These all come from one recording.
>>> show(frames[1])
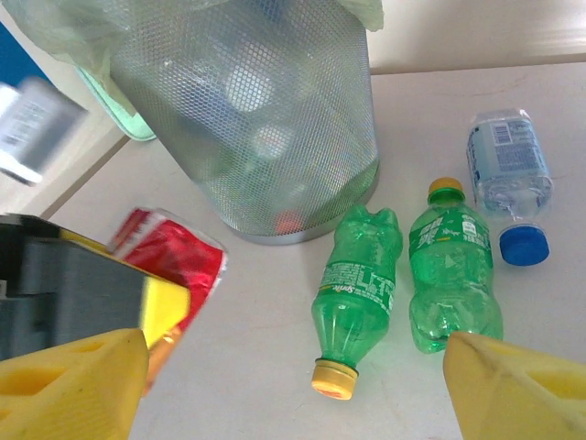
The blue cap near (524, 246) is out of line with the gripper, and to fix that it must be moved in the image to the left.
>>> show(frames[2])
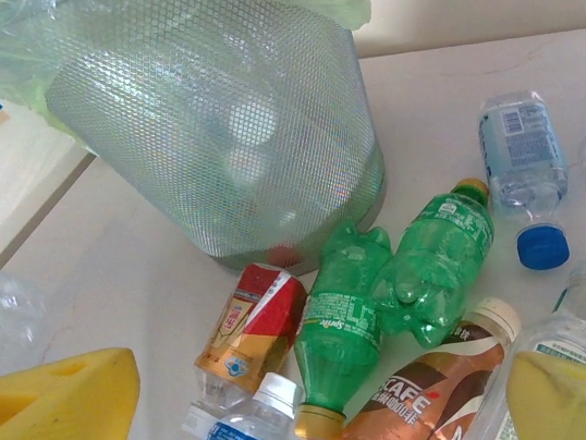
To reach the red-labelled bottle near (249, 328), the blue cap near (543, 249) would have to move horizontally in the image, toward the left.
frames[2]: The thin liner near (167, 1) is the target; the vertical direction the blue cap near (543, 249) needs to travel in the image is up.
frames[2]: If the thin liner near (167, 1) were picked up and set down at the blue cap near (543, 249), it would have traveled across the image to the right.
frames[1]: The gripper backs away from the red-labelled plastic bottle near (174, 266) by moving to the right.
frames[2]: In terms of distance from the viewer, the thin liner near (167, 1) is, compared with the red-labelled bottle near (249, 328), closer.
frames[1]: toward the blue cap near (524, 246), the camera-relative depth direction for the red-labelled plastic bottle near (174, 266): farther
